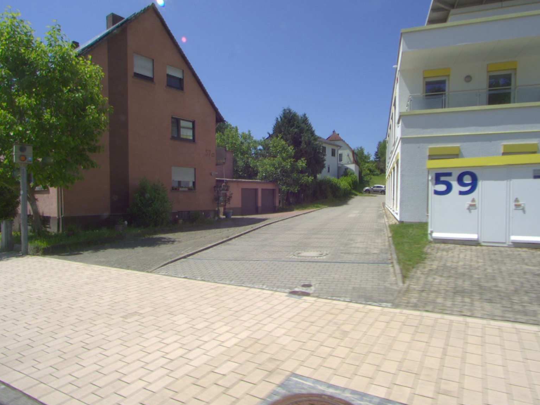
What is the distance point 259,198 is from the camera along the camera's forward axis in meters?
30.3

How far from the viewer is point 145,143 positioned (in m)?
17.9

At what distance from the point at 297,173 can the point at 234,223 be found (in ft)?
49.4

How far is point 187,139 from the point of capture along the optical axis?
66.1 feet

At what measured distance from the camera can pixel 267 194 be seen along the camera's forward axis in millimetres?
31592

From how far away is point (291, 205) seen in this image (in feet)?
116

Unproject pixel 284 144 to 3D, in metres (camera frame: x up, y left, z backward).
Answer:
(5.12, -1.32, -31.93)

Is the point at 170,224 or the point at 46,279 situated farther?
the point at 170,224

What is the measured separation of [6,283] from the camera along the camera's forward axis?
6690mm

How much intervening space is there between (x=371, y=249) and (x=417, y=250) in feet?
4.02

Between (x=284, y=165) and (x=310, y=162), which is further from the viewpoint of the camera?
(x=310, y=162)

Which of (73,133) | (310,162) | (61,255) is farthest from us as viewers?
(310,162)

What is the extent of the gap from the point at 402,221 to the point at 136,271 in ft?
35.0

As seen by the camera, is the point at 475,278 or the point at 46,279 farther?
the point at 46,279

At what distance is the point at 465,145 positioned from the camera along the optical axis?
1344cm

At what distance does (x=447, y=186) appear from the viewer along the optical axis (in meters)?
8.96

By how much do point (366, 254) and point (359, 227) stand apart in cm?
539

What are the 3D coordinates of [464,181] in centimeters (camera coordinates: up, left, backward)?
(49, -486, -878)

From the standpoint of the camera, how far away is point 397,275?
20.6 ft

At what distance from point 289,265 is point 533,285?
13.8 feet

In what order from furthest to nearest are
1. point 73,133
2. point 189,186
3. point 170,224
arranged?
point 189,186 > point 170,224 > point 73,133

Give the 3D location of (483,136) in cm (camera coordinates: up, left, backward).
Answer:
(239, -804, -1323)

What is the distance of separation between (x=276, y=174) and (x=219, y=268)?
2548 cm
